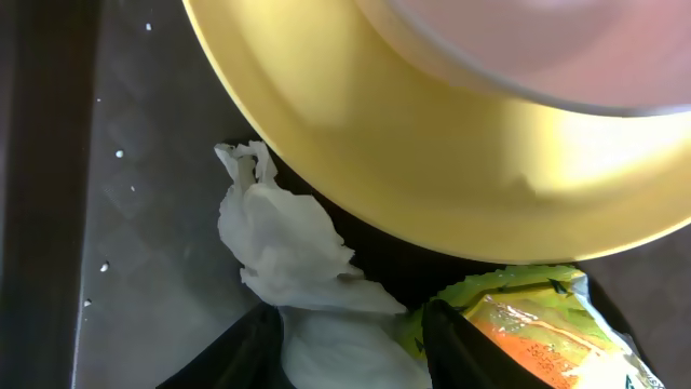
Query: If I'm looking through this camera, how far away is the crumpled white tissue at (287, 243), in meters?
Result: 0.085 m
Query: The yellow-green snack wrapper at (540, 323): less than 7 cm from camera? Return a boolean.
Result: false
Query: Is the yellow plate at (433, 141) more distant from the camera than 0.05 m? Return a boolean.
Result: true
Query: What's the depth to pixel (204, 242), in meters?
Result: 0.105 m
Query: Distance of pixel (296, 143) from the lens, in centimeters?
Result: 8.8 cm
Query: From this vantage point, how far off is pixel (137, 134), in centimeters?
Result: 10.0 cm
